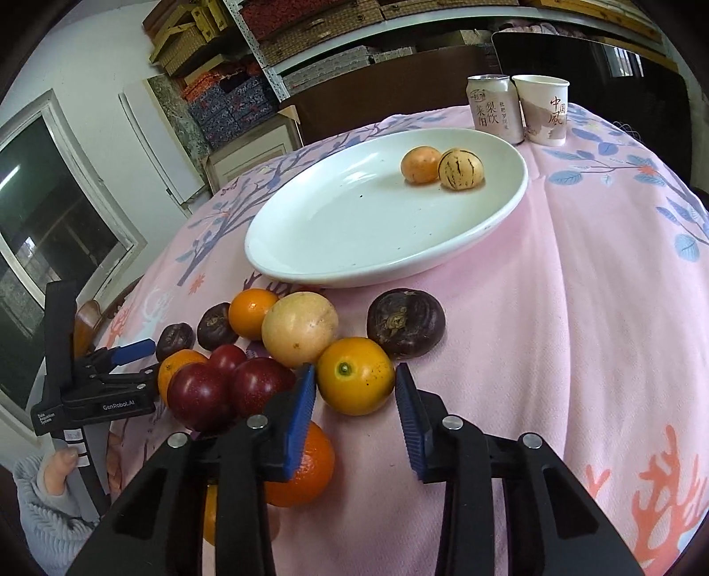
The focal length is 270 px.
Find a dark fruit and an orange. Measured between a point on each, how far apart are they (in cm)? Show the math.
Dark fruit: at (404, 321), depth ~ 13.0 cm
Orange: at (311, 479), depth ~ 9.1 cm
Offset in the image plane ~ 7.4 cm
Depth offset = 13.0 - 9.1 = 3.9 cm
Total distance = sqrt(offset in the image plane**2 + depth offset**2) = sqrt(7.4**2 + 3.9**2) = 8.4 cm
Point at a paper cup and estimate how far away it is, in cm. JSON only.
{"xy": [540, 103], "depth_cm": 18.7}
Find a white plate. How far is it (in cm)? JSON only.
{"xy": [348, 223], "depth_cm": 23.8}
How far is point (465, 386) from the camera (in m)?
0.117
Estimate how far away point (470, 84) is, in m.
0.223
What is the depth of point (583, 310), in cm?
10.8
